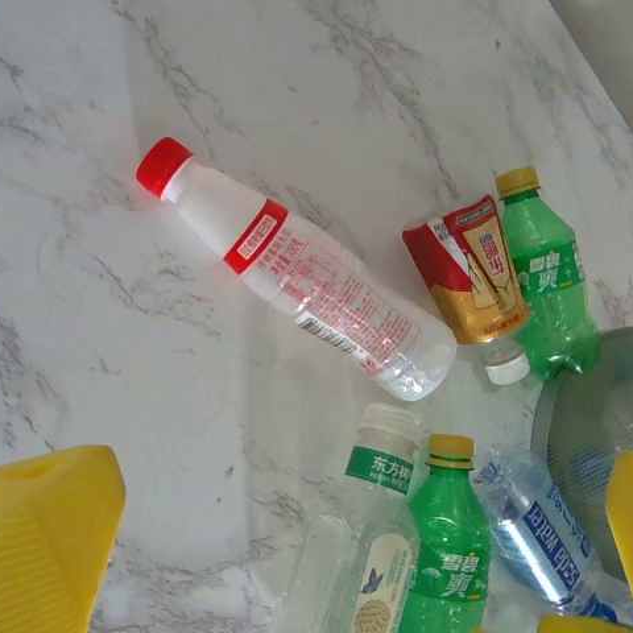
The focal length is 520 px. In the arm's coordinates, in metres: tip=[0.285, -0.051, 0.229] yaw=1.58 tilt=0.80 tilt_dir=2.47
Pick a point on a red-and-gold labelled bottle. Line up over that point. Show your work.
Red-and-gold labelled bottle: at (474, 272)
Going straight down, the gripper lands at: (149, 393)
Gap right in the picture: about 0.185 m
Gap up in the picture: about 0.076 m
Picture right, in the arm's axes = (cos(yaw), sin(yaw)) = (cos(1.58), sin(1.58)) = (-0.009, 1.000)
Picture up, in the arm's axes = (-sin(yaw), cos(yaw)) = (-1.000, -0.009)
Move = gap right * picture right + gap up * picture up = 0.185 * (-0.009, 1.000) + 0.076 * (-1.000, -0.009) = (-0.078, 0.184) m
New position = tip + move = (0.285, -0.051) + (-0.078, 0.184) = (0.207, 0.133) m
Length of the move = sqrt((-0.078)^2 + 0.184^2) = 0.200 m
Lined up to begin with (within 0.02 m)? 0.200 >= 0.02, so no
